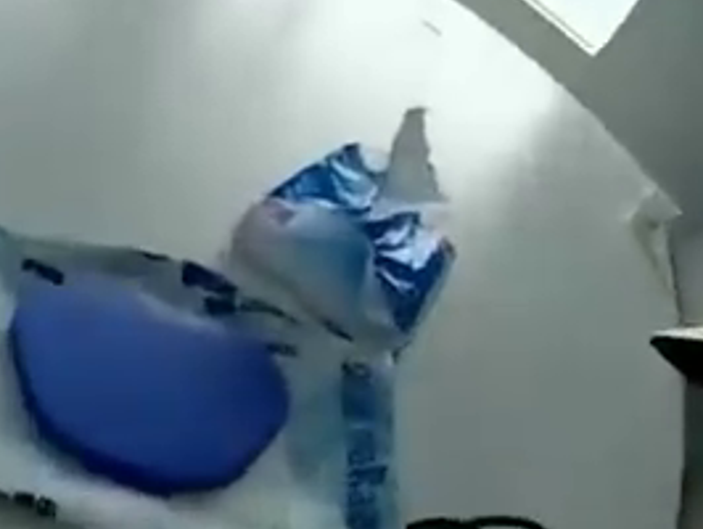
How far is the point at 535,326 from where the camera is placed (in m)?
0.35

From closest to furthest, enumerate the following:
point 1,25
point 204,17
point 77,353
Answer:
point 77,353
point 1,25
point 204,17

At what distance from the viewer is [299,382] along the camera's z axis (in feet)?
0.72

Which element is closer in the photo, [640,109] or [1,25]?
[1,25]

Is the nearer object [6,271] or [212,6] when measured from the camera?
[6,271]

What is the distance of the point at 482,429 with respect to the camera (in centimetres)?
27.0

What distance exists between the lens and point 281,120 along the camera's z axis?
0.36m

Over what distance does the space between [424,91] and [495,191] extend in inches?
5.32

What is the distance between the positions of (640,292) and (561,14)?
5.436ft

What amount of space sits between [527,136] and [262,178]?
1.319 ft

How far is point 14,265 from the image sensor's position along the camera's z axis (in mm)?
182

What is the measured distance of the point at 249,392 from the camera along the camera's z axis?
20.0 centimetres

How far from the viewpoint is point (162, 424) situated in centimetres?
17.3

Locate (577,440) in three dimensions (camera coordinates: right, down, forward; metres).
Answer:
(0.142, 0.096, 0.310)

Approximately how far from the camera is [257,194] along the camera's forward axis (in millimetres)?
296

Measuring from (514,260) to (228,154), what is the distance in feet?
0.69

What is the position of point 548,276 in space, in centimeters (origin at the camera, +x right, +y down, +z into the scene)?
(15.0, 0.3, 40.6)

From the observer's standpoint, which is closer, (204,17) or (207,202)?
(207,202)

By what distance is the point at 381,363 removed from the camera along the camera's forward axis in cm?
24.3

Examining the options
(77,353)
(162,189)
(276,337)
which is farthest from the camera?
(162,189)

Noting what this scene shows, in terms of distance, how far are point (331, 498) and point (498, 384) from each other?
0.14 metres

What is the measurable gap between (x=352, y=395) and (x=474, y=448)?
7.7 centimetres

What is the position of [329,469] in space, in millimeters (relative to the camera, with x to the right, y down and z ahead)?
(-7, 76, 201)
